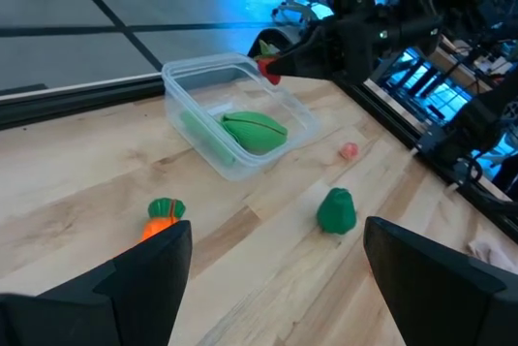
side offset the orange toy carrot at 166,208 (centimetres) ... left 9
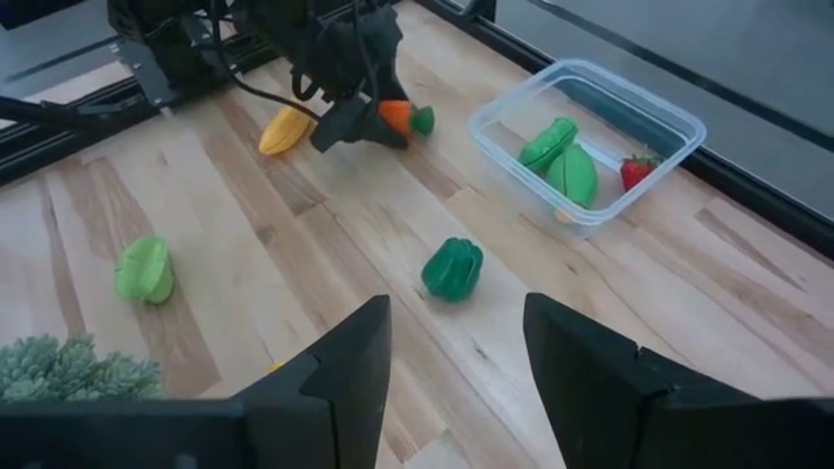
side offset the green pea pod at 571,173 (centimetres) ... right 13
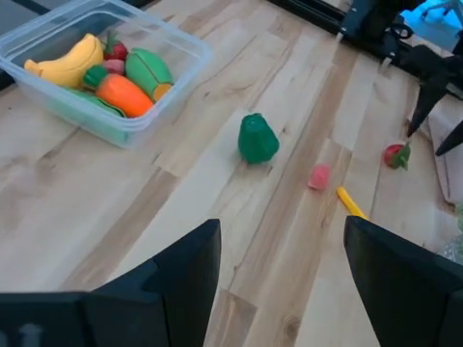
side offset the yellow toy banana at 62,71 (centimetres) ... left 22
